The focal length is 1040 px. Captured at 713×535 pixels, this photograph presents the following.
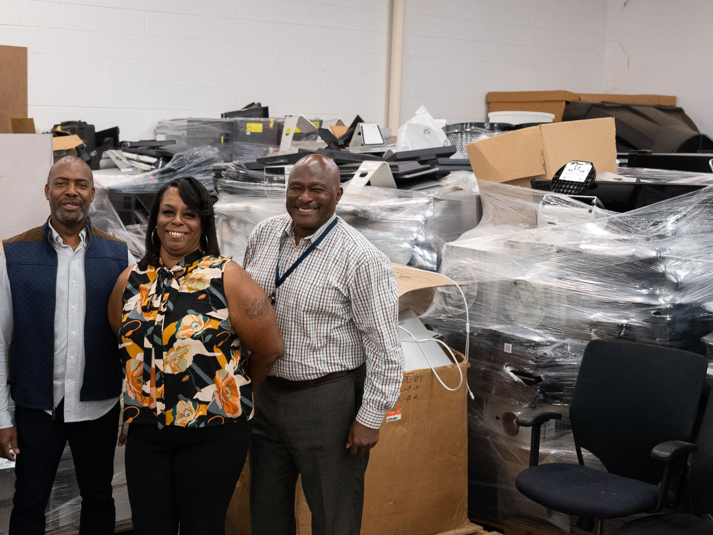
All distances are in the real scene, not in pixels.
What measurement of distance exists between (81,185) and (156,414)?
2.18 feet

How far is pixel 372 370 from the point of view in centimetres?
285

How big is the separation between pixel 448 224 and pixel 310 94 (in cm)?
321

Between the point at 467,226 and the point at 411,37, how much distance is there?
383cm

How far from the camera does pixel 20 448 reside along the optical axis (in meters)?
2.82

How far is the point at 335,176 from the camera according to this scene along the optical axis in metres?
2.91

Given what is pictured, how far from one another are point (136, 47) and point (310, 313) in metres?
4.11

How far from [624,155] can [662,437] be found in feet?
11.9

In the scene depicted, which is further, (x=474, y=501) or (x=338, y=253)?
(x=474, y=501)

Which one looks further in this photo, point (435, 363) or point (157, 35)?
point (157, 35)

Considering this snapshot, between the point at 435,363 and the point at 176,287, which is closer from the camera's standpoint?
the point at 176,287

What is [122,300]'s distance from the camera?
2707mm

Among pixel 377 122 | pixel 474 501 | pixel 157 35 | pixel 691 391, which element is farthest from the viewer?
pixel 377 122

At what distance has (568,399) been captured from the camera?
3.76 m

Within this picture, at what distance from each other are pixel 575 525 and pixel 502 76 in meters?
5.63

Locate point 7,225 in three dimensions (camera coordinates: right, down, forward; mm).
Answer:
(-1560, -191, 4508)

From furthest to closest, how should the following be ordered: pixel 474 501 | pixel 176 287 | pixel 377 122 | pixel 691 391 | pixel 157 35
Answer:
pixel 377 122 → pixel 157 35 → pixel 474 501 → pixel 691 391 → pixel 176 287

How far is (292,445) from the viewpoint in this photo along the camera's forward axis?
9.60 ft

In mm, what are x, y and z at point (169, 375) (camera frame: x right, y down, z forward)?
(-475, 274, 2587)

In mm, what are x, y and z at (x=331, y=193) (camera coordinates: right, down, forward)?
(-75, -199, 2886)

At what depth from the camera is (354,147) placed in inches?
228

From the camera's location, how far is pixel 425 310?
385cm

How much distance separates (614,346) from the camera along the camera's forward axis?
11.6 ft
